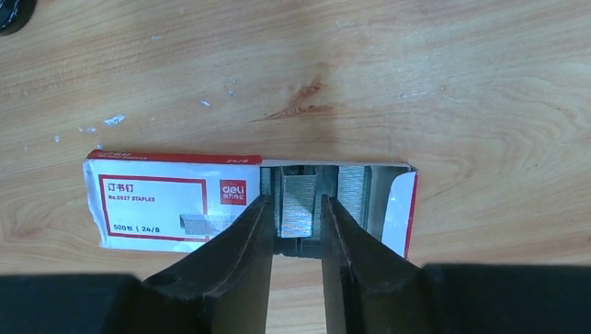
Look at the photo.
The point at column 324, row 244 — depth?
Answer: 14.1cm.
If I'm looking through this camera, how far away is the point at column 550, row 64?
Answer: 13.7cm.
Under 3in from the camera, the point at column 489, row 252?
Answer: Nope.
